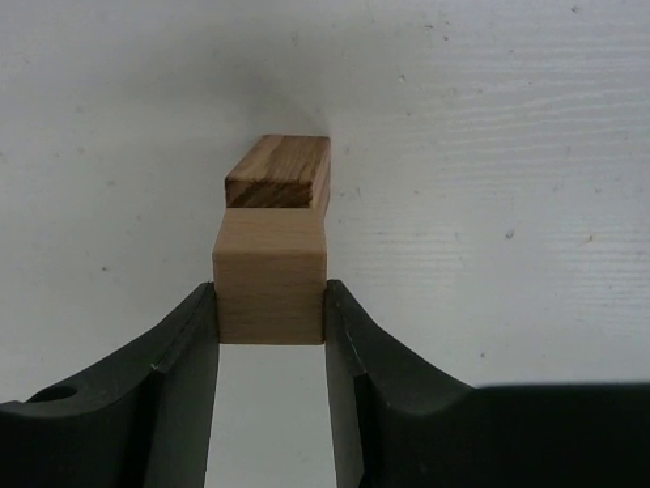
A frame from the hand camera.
Query: Using screen coordinates where y increases downward, is the dy needed to move a cursor from the darker block @ column 279, row 173 to the light-tan block @ column 270, row 274 positive or negative?
Result: positive
Query: If the image is covered over from the bottom upward, is the light-tan block @ column 270, row 274 hidden before the darker block @ column 279, row 173?
Result: yes
